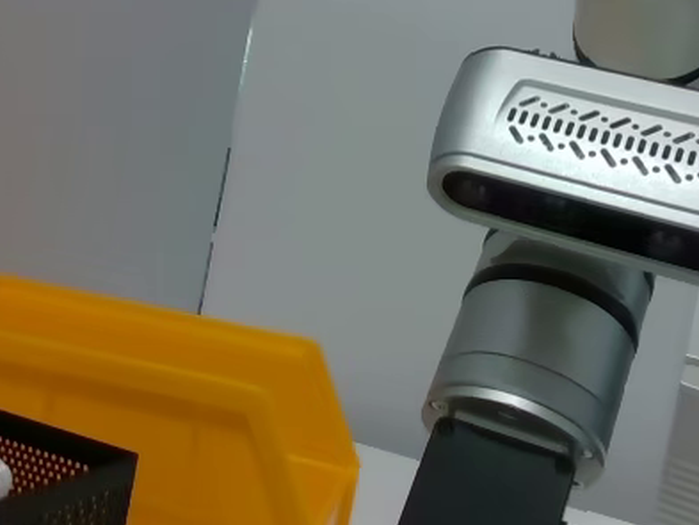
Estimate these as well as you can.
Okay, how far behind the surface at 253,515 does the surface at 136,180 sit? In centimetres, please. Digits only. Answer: 36.1
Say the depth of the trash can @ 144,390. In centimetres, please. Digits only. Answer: 44.3
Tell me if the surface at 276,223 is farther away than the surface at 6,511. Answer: yes
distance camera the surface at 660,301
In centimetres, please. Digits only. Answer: 88.4
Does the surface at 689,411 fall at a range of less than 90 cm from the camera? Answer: no
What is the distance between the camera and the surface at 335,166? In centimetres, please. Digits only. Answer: 92.4
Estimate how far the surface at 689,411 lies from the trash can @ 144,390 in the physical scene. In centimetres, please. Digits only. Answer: 144.3
